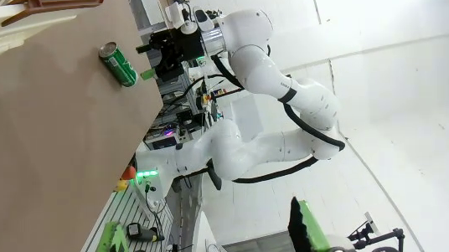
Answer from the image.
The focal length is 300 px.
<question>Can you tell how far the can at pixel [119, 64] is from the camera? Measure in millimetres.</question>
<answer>Depth: 739 millimetres.</answer>
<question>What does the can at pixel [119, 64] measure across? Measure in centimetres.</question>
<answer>Looks like 5 centimetres.</answer>
